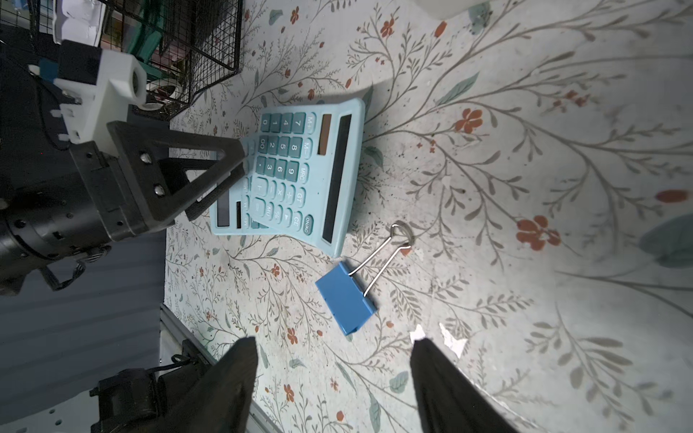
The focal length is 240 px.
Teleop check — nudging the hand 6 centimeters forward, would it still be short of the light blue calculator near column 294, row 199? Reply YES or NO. YES.
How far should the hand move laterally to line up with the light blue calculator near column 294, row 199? 0.041 meters to the left.
